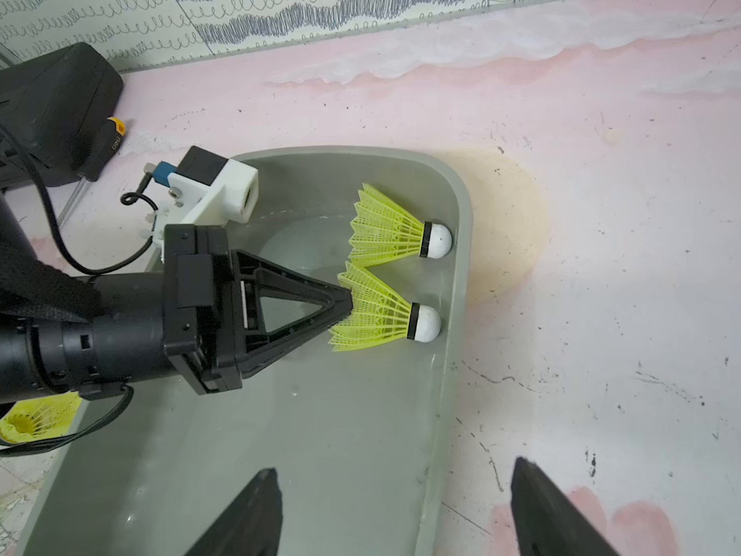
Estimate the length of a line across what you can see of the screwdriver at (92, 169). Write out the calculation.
Physical span ≈ 13.0 cm
Opposite edges: (71, 212), (118, 118)
Span in pixels = √((118 - 71)² + (212 - 118)²) = 105 px
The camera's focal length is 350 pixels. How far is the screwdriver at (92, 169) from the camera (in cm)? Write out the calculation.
Depth = focal length · physical span / span in pixels = 350 · 13.0 / 105 = 43.3 cm
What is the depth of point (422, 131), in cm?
35.0
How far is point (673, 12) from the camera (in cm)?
33.2
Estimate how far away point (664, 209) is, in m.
0.263
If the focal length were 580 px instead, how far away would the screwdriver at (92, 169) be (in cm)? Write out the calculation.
Depth = focal length · physical span / span in pixels = 580 · 13.0 / 105 = 71.8 cm
